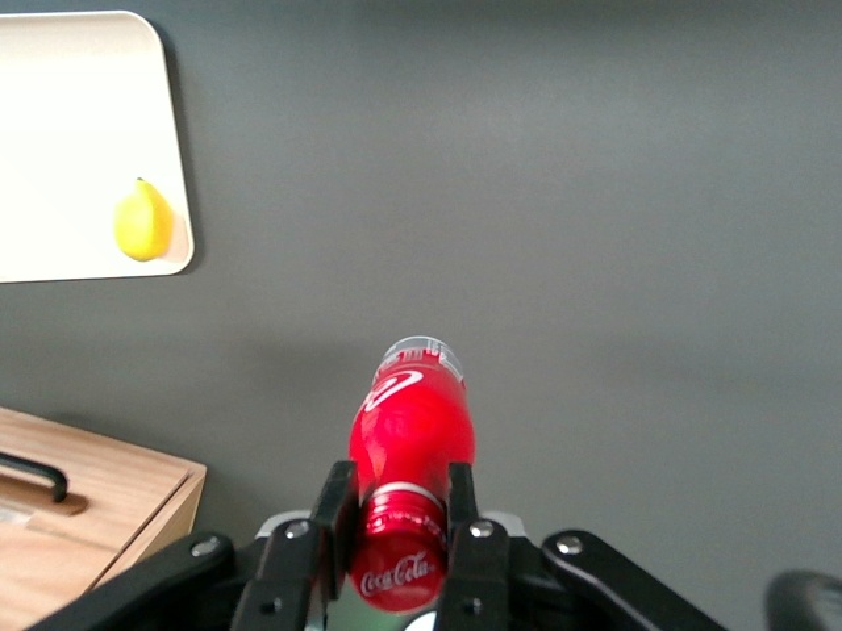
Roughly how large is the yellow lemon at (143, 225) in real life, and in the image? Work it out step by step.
Physical size ≈ 6.9 cm
Endpoints: (123, 252), (164, 199)
Size in pixels = √((164 − 123)² + (252 − 199)²) = 67 px
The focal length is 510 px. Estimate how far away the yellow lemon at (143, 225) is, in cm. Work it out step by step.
Depth = focal length × physical size ÷ size in pixels = 510 × 6.9 ÷ 67 = 52.5 cm
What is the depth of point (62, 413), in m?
0.61
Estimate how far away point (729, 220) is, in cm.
56.8
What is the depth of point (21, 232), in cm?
55.6
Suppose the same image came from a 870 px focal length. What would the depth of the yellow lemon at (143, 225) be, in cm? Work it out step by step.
Depth = focal length × physical size ÷ size in pixels = 870 × 6.9 ÷ 67 = 89.6 cm
